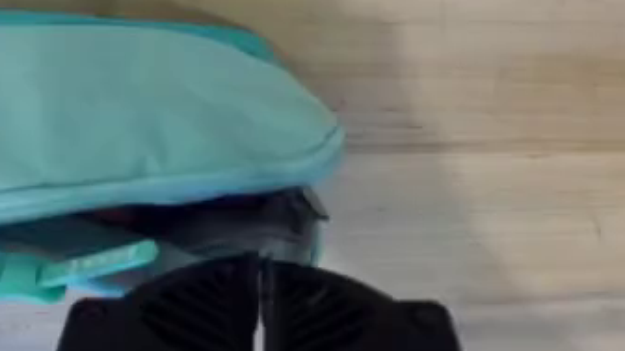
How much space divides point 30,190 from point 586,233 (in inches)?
10.84

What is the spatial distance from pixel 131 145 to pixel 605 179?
24.1cm

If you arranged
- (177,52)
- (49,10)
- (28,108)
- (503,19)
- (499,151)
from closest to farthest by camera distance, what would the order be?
(28,108) < (177,52) < (49,10) < (503,19) < (499,151)

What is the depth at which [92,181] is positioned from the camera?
0.681 ft

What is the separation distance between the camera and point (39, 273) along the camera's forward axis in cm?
19.9

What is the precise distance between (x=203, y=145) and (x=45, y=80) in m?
0.056

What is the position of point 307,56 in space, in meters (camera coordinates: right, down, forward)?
(-0.003, -0.049, 0.287)

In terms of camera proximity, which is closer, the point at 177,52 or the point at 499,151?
the point at 177,52

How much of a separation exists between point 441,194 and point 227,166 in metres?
0.157

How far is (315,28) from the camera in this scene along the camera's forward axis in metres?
0.282

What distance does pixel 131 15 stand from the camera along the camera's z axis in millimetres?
265

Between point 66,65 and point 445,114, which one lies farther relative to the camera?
point 445,114

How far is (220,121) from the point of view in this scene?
0.699ft

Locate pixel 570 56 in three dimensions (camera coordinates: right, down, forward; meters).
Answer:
(0.111, -0.051, 0.310)

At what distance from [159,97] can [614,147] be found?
226 millimetres

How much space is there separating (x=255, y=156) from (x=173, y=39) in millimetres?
61

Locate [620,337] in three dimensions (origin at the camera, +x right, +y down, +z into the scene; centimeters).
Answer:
(17.3, 9.2, 39.8)

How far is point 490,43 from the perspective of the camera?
0.300 m

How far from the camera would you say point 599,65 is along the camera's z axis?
0.315 meters

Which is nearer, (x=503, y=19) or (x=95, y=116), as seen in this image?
(x=95, y=116)

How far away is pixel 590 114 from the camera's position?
326mm

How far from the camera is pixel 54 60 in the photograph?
0.220 metres

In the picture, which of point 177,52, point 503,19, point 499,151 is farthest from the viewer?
point 499,151
